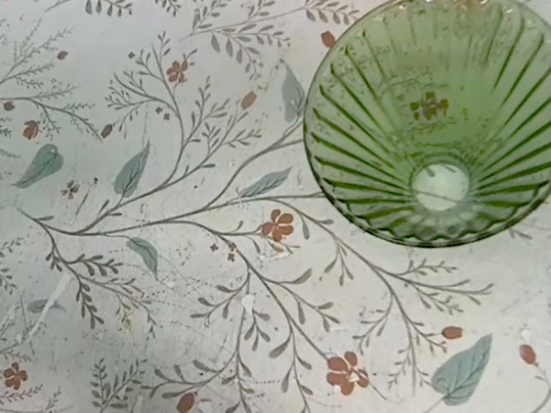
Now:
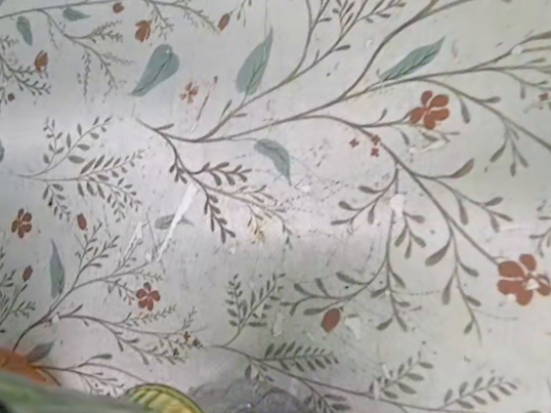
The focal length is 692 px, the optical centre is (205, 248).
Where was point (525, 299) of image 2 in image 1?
[348, 390]
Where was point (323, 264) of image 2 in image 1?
[181, 353]
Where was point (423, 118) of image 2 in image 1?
[272, 231]
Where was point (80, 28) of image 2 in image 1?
out of view
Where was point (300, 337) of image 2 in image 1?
out of view
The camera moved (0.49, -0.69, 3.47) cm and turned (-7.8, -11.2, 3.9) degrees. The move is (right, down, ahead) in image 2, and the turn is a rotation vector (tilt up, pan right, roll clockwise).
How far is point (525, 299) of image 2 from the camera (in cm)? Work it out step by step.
In image 1: (348, 390)
Lens distortion: small, but non-square pixels can throw off triangulation
Depth by eye ≈ 26.5 cm
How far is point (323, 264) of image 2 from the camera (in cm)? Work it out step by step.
In image 1: (181, 353)
Lens distortion: small, but non-square pixels can throw off triangulation
Depth by eye ≈ 31.1 cm
